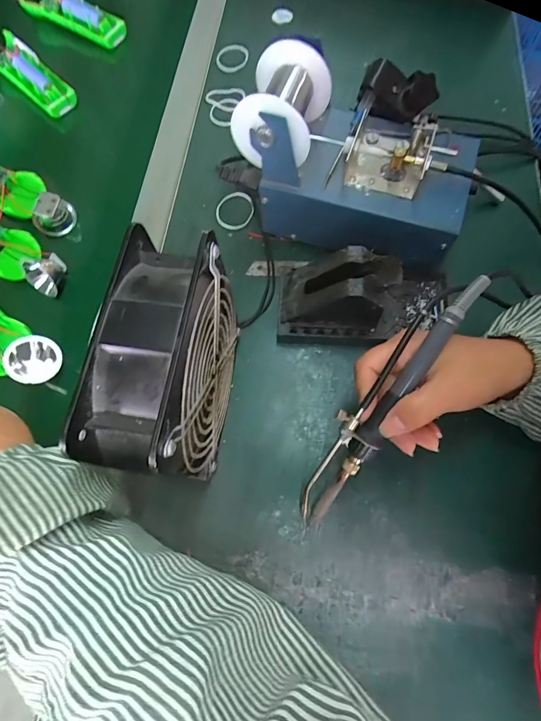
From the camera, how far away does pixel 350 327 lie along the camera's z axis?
35.4 centimetres

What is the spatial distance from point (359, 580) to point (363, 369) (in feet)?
0.548

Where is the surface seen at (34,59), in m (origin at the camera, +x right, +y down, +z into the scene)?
(-0.316, -0.403, 0.511)

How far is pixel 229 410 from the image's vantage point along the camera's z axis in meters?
0.344

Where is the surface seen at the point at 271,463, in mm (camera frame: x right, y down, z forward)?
(1, 90, 334)

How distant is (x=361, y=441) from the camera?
266mm

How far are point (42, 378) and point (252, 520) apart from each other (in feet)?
0.758

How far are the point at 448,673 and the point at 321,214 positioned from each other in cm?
37.9

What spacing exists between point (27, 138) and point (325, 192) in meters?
0.593

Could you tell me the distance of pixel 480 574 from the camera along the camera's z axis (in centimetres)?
29.8

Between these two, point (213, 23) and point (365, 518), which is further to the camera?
point (213, 23)

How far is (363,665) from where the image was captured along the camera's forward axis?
0.278 meters

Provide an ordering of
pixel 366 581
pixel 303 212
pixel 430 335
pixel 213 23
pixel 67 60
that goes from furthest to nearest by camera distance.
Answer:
pixel 67 60, pixel 213 23, pixel 303 212, pixel 366 581, pixel 430 335

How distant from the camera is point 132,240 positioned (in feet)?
0.794

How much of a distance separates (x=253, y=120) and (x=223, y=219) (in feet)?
0.428

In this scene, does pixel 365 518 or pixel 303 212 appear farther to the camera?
pixel 303 212

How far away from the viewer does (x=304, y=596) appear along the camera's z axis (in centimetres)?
29.7

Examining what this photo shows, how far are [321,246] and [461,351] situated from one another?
0.190 metres

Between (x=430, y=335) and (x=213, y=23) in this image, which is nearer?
(x=430, y=335)

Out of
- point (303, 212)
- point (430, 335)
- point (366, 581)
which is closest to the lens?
point (430, 335)

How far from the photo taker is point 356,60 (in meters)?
0.493

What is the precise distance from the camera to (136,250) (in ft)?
0.806

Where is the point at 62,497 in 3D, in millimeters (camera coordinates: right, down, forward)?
(-112, 74, 207)
